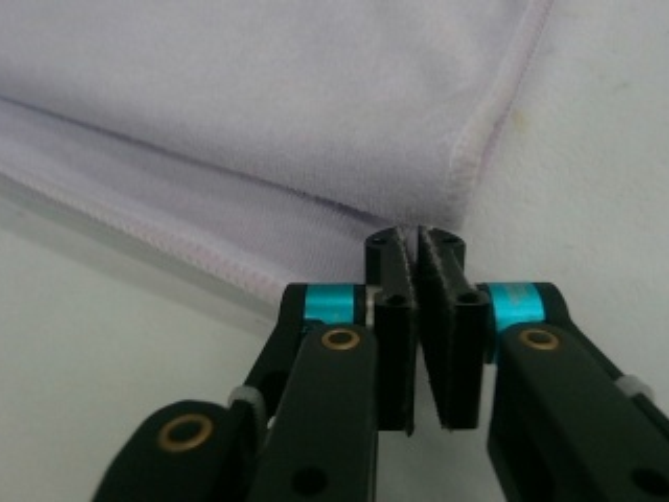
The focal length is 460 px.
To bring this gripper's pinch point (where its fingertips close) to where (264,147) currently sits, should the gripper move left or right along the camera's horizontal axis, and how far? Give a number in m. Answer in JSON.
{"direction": "left", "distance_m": 0.033}

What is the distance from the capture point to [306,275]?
0.10 m

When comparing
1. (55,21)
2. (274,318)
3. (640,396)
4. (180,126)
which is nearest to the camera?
(640,396)

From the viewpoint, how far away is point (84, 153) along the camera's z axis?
0.15 m

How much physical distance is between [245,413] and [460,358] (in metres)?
0.04

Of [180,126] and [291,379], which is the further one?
[180,126]

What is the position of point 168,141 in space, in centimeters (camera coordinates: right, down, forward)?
(-4.6, -3.1, 13.0)

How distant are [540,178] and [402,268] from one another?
68 millimetres

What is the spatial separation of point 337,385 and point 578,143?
0.11 metres

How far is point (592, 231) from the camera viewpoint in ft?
0.39

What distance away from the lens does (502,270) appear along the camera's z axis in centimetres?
11.6

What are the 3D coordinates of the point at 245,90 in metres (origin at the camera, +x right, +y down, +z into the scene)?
(-0.026, -0.047, 0.136)

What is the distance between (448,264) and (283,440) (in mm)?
46

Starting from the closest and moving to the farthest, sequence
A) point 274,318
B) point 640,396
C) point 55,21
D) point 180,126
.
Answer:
point 640,396 → point 274,318 → point 180,126 → point 55,21

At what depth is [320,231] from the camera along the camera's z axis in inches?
4.45

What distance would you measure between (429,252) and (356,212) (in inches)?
1.19

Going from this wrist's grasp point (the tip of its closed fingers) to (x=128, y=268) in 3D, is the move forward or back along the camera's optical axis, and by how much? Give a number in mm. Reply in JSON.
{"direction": "forward", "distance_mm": 21}

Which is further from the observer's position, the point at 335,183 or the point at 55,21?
the point at 55,21

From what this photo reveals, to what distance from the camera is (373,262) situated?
0.09m

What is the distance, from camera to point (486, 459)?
0.10m

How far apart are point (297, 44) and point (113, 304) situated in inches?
3.93

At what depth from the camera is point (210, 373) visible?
0.378ft

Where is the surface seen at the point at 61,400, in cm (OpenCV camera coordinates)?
(-6.8, 3.7, 11.8)

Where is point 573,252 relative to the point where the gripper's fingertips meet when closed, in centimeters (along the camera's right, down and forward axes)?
(4.7, -0.6, 0.4)

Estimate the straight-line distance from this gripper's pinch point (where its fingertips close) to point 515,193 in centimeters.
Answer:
4.4

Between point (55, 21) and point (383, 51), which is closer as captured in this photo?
point (383, 51)

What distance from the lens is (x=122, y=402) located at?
115 mm
